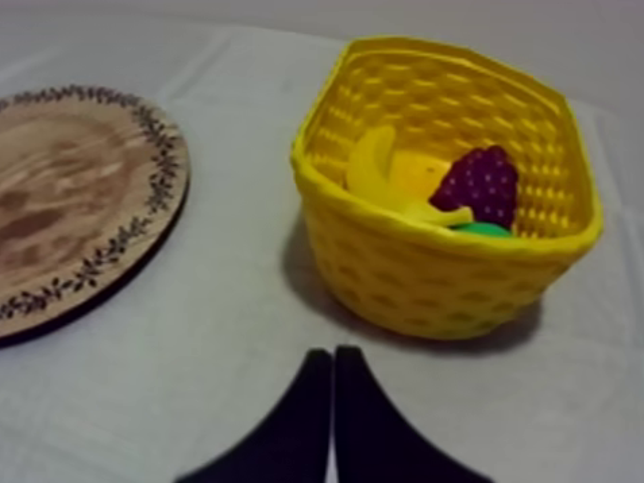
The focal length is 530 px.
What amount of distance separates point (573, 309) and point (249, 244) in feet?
0.801

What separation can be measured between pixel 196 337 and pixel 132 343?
0.132ft

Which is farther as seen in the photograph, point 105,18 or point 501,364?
point 105,18

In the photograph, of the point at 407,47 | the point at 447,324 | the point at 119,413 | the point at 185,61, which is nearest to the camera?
the point at 119,413

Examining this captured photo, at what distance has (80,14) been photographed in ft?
2.107

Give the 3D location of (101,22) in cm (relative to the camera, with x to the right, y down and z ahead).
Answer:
(-30.3, -29.8, 62.6)

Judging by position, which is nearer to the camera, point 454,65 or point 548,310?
point 548,310

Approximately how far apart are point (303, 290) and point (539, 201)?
188mm

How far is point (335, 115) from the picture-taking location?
0.368 metres

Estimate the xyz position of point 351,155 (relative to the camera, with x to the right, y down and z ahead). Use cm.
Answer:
(2.3, -6.7, 40.8)

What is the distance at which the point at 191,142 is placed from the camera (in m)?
0.449

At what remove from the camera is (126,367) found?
11.46 inches

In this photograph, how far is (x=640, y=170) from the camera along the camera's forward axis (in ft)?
1.674

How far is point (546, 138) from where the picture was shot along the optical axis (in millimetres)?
391

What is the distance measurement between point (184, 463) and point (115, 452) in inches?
1.55

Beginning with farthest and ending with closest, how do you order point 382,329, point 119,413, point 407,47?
1. point 407,47
2. point 382,329
3. point 119,413

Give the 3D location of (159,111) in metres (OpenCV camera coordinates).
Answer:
(-0.150, -0.120, 0.458)

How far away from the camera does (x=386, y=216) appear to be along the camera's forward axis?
0.247 metres

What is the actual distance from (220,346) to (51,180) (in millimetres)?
218

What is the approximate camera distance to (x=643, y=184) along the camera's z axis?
1.621 ft

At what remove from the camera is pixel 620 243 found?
0.419m

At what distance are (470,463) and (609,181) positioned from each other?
14.10 inches

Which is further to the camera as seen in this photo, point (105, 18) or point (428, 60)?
point (105, 18)
